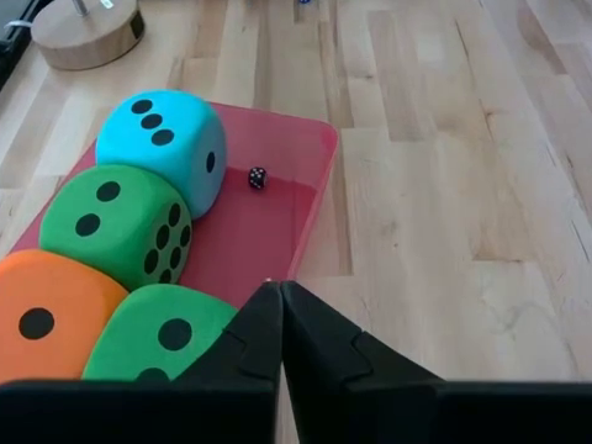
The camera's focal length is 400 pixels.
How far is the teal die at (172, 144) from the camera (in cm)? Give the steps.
True span ≈ 10.0 cm
Opposite edges: (114, 111), (224, 173)
Span in the image = √((224 - 114)² + (173 - 111)²) = 126 px
Distance = focal length × true span / span in the image = 400 × 10.0 / 126 = 31.7 cm
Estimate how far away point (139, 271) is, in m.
0.254
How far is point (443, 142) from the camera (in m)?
0.358
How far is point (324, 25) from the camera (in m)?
0.477
